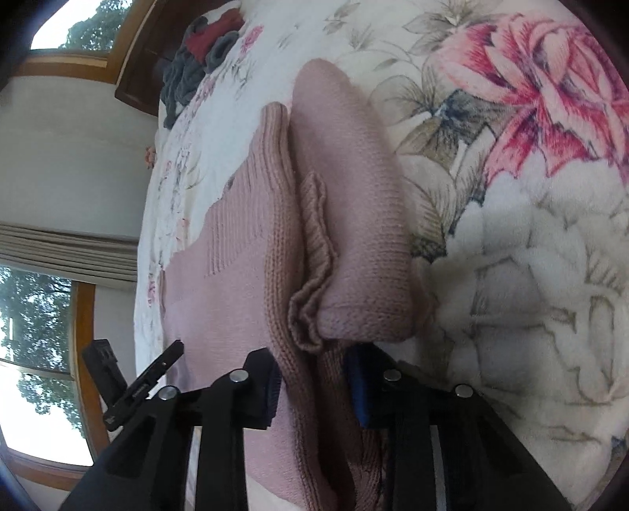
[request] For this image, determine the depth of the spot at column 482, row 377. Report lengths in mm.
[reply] 62 millimetres
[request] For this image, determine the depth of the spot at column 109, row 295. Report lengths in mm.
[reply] 1075 millimetres
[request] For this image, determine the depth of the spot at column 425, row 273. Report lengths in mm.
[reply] 82 millimetres
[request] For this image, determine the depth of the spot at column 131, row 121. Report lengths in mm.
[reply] 1200 millimetres
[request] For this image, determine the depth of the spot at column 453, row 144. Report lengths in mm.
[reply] 74 millimetres
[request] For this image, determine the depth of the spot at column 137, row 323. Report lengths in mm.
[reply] 735 millimetres
